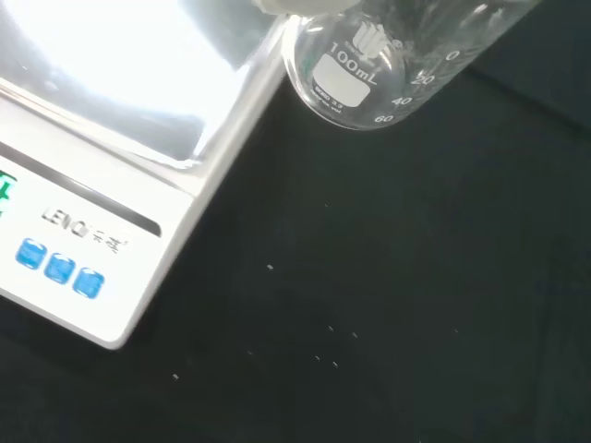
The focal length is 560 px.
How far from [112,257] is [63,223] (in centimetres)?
3.0

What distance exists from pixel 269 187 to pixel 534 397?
22.3cm

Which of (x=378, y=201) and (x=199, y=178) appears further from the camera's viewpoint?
(x=378, y=201)

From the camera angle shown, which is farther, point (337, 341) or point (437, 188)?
point (437, 188)

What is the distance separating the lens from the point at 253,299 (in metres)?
0.35

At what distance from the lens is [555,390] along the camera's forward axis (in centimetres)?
38.1

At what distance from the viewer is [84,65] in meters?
0.30

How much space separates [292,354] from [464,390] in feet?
0.38

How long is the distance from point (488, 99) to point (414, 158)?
100 mm

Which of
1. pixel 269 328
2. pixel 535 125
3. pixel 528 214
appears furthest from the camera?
pixel 535 125

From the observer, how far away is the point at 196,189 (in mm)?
306

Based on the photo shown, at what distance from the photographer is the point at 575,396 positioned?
384mm

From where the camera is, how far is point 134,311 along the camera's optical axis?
297 millimetres

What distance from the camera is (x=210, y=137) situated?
0.977ft

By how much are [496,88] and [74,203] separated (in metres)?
0.36

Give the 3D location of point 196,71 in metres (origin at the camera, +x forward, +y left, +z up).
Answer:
(0.319, 0.057, 0.085)

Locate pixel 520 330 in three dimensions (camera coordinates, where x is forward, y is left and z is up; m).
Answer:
(0.392, -0.153, -0.075)

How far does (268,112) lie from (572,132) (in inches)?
10.51

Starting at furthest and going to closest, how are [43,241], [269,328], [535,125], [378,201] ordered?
[535,125] → [378,201] → [269,328] → [43,241]

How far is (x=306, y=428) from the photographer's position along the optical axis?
324mm

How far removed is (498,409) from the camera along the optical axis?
1.193 ft

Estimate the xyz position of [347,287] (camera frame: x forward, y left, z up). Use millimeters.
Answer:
(368, -32, -43)

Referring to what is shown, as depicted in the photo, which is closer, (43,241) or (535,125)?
(43,241)
